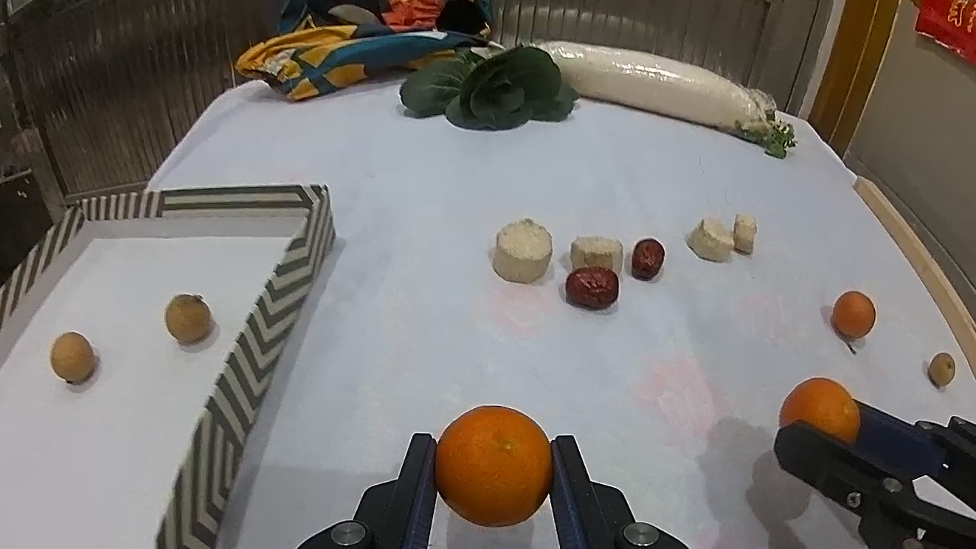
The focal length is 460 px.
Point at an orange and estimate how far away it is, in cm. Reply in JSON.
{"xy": [494, 465], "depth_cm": 10.4}
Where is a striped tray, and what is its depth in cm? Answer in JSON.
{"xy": [183, 544], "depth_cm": 11.2}
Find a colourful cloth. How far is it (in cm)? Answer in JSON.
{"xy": [387, 5], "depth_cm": 44.9}
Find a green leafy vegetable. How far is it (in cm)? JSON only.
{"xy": [510, 88], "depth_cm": 39.0}
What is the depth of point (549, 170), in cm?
32.8
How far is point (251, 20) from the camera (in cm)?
50.6
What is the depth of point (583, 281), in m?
0.224
